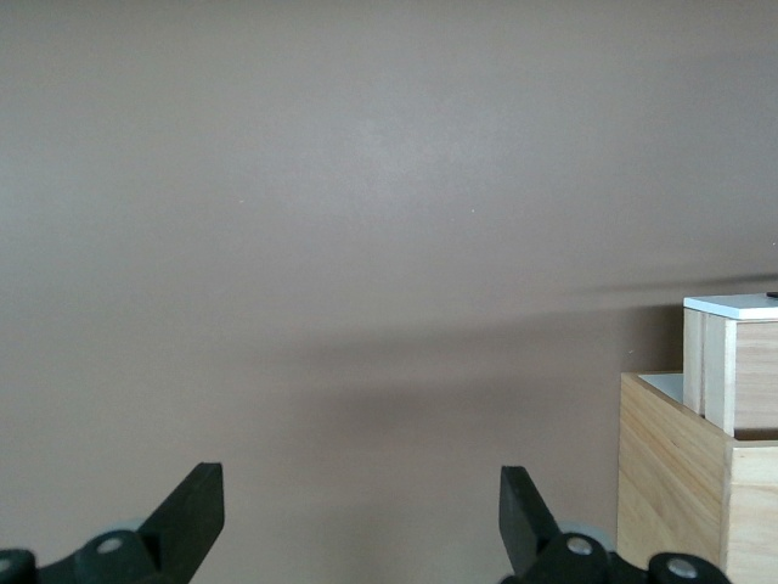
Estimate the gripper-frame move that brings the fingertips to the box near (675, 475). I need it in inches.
11 in to the right, 5 in down and 11 in forward.
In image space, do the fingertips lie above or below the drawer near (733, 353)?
Below.
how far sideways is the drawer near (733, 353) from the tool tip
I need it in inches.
12 in to the right.
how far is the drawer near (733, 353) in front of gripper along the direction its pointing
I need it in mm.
About 225 mm.
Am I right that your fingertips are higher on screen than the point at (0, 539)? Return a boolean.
True.
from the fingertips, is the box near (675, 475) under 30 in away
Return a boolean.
True
